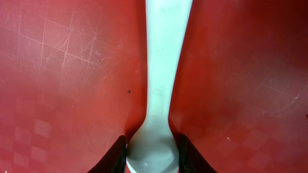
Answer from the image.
[request] up or down in the picture so the gripper points at the white spoon at <161, 72>
Reply in plain English.
[reply] To aim directly at the white spoon at <161, 72>, the end effector must shift, in its own camera frame, up.
[request] Tell me the sideways offset of the white spoon at <161, 72> relative to the end effector. Answer in metres. Reply in plain English.
[reply] The horizontal offset in the image from the tool tip to the white spoon at <161, 72> is 0.005 meters right.
